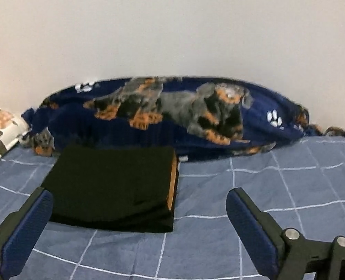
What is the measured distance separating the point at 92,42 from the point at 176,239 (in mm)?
576

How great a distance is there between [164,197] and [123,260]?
0.125 meters

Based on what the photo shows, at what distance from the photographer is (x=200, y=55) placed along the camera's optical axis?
0.566 metres

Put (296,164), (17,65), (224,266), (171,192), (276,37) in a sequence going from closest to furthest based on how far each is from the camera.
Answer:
(224,266) < (171,192) < (296,164) < (276,37) < (17,65)

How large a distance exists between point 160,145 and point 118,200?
172 millimetres

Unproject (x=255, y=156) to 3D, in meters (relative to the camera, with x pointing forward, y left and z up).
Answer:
(0.496, -0.207, -0.042)

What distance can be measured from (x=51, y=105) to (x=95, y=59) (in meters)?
0.214

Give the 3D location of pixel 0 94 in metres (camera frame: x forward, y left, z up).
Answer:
(0.660, 0.717, 0.187)

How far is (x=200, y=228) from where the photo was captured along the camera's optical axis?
332 millimetres

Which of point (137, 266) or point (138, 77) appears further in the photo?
point (138, 77)

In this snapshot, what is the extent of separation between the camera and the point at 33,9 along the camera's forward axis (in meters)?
0.497

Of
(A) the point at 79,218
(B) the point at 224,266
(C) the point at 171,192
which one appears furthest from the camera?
(C) the point at 171,192

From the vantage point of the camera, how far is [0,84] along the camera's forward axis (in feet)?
2.088

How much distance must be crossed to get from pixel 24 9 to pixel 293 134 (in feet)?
3.119

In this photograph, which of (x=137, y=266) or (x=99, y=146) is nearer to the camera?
(x=137, y=266)

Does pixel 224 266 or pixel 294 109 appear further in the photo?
pixel 294 109

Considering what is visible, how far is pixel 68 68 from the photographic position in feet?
1.990

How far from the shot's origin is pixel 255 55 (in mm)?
550

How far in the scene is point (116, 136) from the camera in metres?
0.488

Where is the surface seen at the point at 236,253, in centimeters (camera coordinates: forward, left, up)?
(28.4, -10.4, -17.4)

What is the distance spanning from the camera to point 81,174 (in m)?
0.407

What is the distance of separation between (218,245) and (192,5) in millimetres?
567

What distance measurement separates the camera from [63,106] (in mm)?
574
